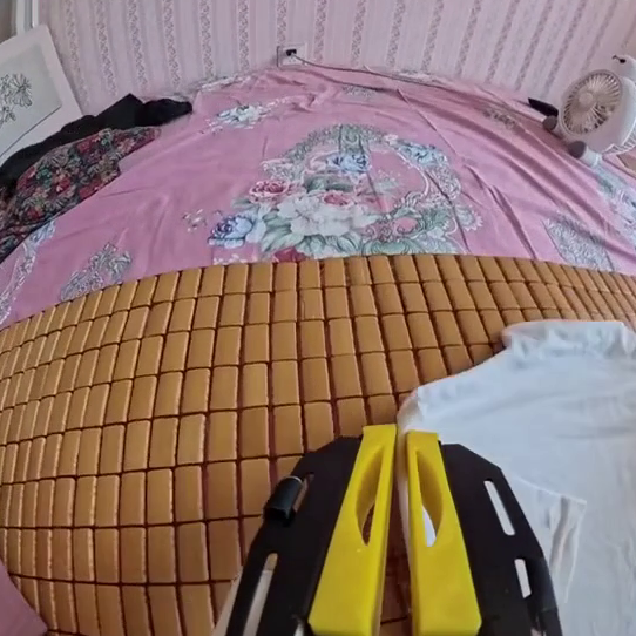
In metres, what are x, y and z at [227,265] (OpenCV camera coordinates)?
(-0.094, -0.056, 0.350)

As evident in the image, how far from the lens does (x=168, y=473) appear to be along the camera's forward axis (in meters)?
0.212

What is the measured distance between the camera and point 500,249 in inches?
14.23

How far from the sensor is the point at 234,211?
418 mm

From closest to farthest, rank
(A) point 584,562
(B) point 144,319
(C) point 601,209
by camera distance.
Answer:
(A) point 584,562
(B) point 144,319
(C) point 601,209

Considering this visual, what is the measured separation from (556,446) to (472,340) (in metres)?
0.119

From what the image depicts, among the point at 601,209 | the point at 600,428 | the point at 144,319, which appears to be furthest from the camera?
the point at 601,209

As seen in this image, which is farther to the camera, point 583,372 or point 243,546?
point 583,372

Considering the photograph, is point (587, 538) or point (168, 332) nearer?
point (587, 538)

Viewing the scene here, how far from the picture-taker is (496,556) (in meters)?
0.053

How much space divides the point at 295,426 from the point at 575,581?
251 millimetres

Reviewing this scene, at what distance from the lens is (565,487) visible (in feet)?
0.607

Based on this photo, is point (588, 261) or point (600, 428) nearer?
point (600, 428)

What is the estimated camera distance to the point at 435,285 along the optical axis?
1.045ft

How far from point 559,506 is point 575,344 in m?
0.160

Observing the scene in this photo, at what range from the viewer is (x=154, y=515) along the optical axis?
19.2 cm

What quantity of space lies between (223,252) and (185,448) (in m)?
0.213

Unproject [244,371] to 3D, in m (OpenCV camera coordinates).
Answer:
(-0.059, 0.040, 0.264)

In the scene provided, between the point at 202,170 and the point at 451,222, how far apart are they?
1.236 ft

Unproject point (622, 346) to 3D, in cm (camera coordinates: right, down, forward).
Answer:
(31.7, 0.5, 25.5)

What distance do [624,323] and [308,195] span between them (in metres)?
0.425

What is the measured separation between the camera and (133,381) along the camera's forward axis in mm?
267

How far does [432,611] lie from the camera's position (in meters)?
0.044
